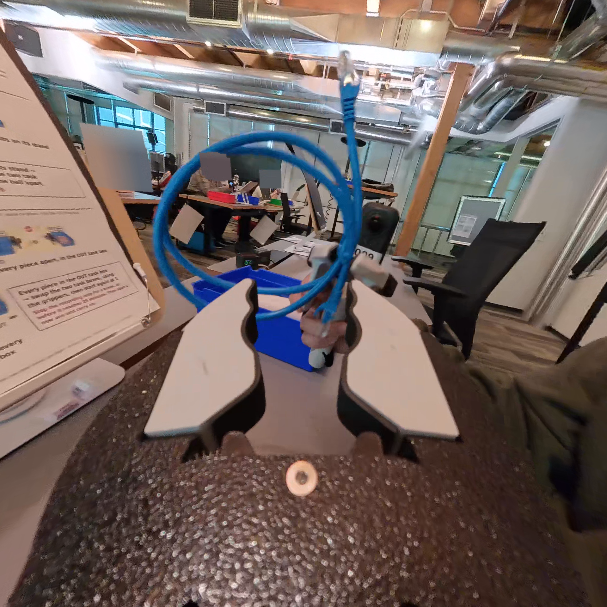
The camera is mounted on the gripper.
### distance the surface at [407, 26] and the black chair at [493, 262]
3.19 m

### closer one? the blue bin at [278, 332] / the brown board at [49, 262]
the brown board

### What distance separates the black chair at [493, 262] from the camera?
1.12 m

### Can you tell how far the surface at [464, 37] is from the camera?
2.66 m

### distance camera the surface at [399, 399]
0.07 m

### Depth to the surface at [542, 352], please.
2.58 m

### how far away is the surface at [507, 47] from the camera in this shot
2.60 m

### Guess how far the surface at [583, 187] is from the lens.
3.04 m

